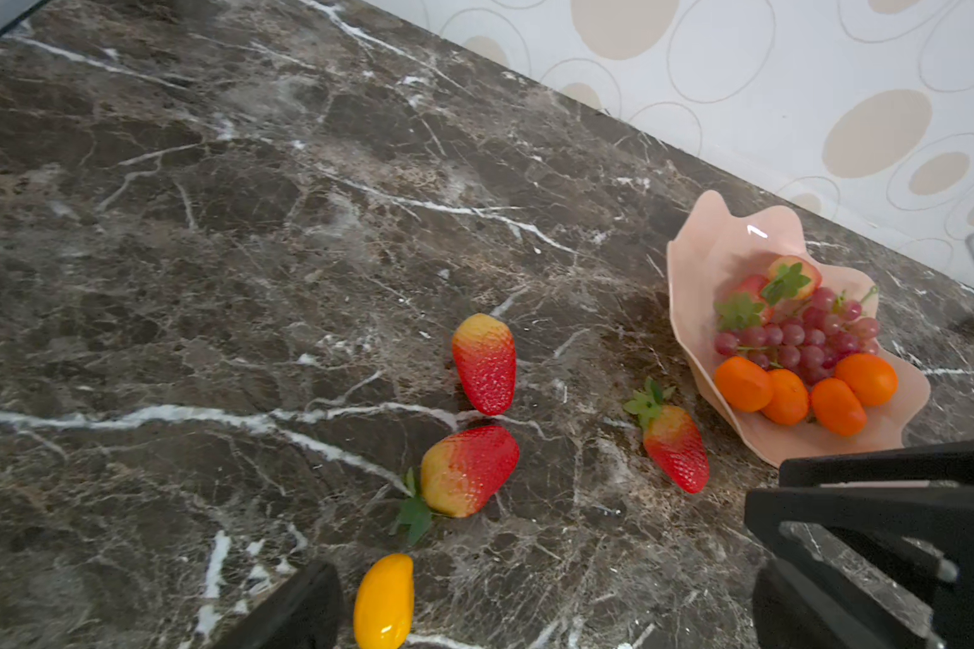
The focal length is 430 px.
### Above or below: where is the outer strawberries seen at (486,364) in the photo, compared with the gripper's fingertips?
In the photo, the outer strawberries seen at (486,364) is above the gripper's fingertips.

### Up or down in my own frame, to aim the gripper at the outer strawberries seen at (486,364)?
Go down.

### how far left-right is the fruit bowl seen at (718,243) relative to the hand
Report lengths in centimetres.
16.1 cm to the right or so.

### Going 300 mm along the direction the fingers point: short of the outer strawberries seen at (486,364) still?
No.

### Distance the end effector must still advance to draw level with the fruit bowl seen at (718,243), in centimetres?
Approximately 31.9 cm.

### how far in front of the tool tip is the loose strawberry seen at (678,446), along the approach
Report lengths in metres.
Roughly 0.161 m.

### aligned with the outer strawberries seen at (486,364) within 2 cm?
No.

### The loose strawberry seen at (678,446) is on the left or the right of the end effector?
Right, judging by the image.

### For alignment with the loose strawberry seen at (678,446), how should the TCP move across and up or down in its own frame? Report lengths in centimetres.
It's 9.1 cm to the right and 9.5 cm down.

